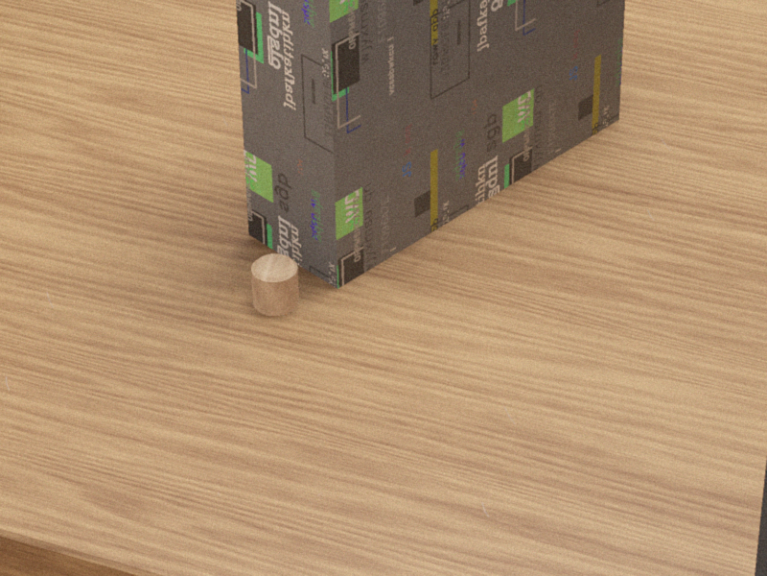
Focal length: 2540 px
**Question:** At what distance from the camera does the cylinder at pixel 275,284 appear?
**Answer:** 113.1 centimeters

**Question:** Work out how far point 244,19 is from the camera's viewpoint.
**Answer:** 111.8 centimeters

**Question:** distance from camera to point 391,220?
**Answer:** 116.5 centimeters

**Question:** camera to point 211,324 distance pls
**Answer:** 114.0 centimeters

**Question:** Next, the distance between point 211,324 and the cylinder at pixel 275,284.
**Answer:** 3.5 centimeters

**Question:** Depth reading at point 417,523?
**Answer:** 103.3 centimeters

